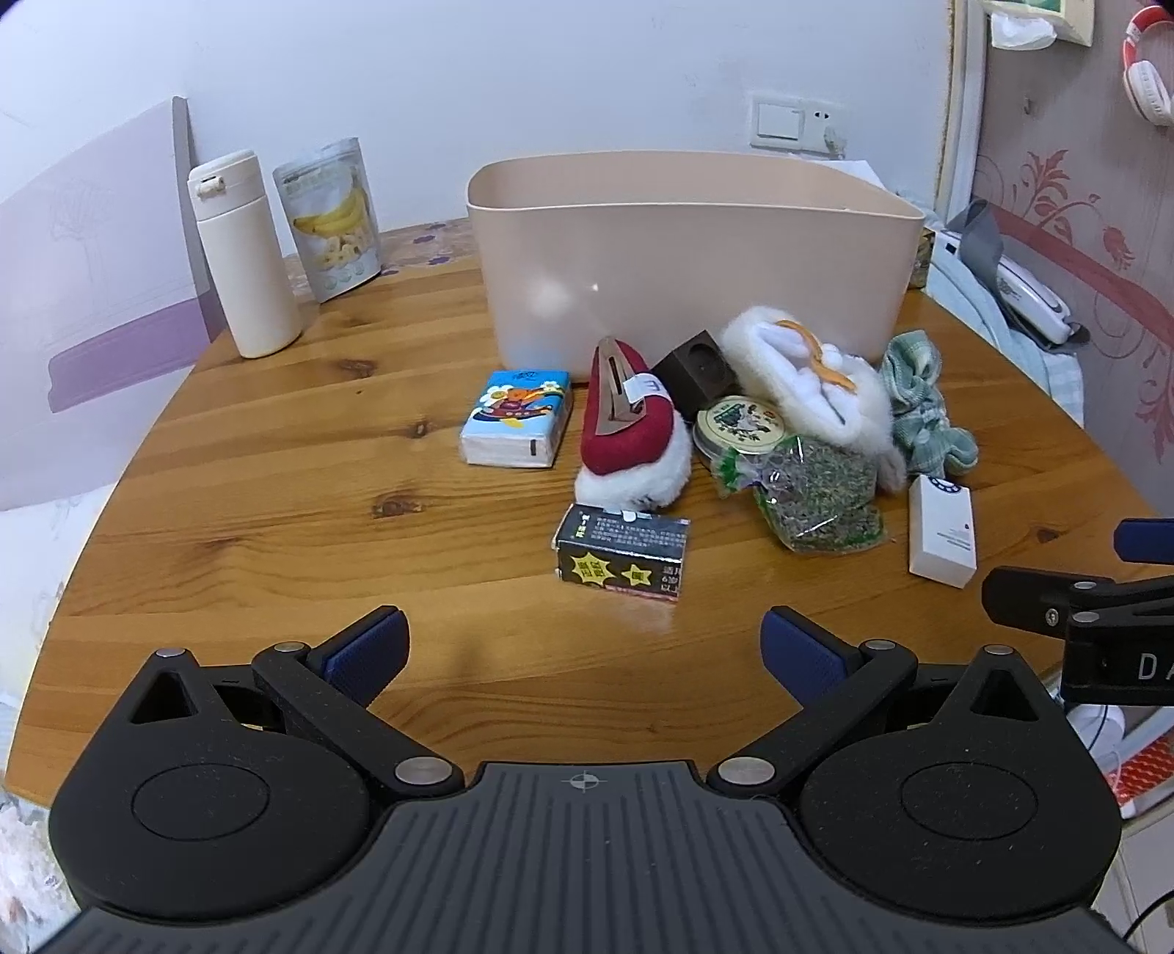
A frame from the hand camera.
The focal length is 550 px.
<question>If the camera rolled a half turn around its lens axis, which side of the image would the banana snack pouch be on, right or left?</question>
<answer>right</answer>
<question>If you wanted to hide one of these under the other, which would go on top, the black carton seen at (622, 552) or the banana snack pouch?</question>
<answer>the banana snack pouch</answer>
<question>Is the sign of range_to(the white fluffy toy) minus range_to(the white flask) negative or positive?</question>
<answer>negative</answer>
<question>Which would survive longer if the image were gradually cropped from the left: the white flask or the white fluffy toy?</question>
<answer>the white fluffy toy</answer>
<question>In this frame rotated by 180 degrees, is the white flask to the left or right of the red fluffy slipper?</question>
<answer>right</answer>
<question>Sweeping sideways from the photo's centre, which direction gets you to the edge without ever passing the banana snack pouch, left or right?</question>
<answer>right</answer>
